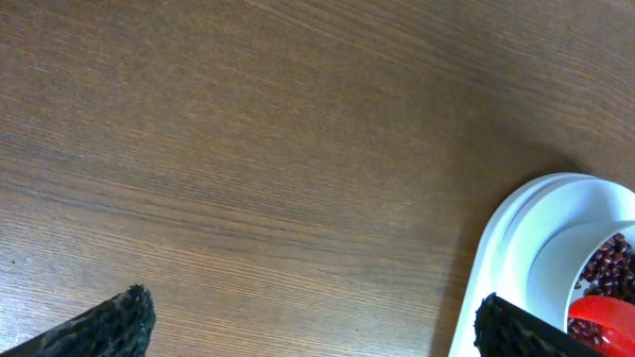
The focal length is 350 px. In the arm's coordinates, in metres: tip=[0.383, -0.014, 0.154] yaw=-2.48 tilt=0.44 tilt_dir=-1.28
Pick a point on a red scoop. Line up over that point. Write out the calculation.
Red scoop: pixel (631, 327)
Where the gripper would land: (282, 225)
Gap right in the picture ≈ 0.196 m
Gap up in the picture ≈ -0.048 m
Picture right, in the arm's axes = (cos(yaw), sin(yaw)) = (cos(-2.48), sin(-2.48)) = (-0.789, -0.614)
Picture up, in the arm's axes = (-sin(yaw), cos(yaw)) = (0.614, -0.789)
Move = gap right × picture right + gap up × picture up = 0.196 × (-0.789, -0.614) + (-0.048) × (0.614, -0.789) = (-0.184, -0.082) m
Target = tip + move = (0.383, -0.014) + (-0.184, -0.082) = (0.199, -0.096) m
Distance to move = √((-0.184)² + (-0.082)²) = 0.201 m
Lined up to begin with (within 0.02 m)? 0.201 ≥ 0.02, so no
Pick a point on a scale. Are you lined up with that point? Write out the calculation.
Scale: pixel (565, 200)
Where the gripper would land: (282, 225)
Gap right in the picture ≈ 0.206 m
Gap up in the picture ≈ 0.021 m
Picture right, in the arm's axes = (cos(yaw), sin(yaw)) = (cos(-2.48), sin(-2.48)) = (-0.789, -0.614)
Picture up, in the arm's axes = (-sin(yaw), cos(yaw)) = (0.614, -0.789)
Move = gap right × picture right + gap up × picture up = 0.206 × (-0.789, -0.614) + 0.021 × (0.614, -0.789) = (-0.150, -0.143) m
Target = tip + move = (0.383, -0.014) + (-0.150, -0.143) = (0.233, -0.157) m
Distance to move = √((-0.150)² + (-0.143)²) = 0.207 m
Lined up (within 0.02 m)? 0.207 ≥ 0.02, so no
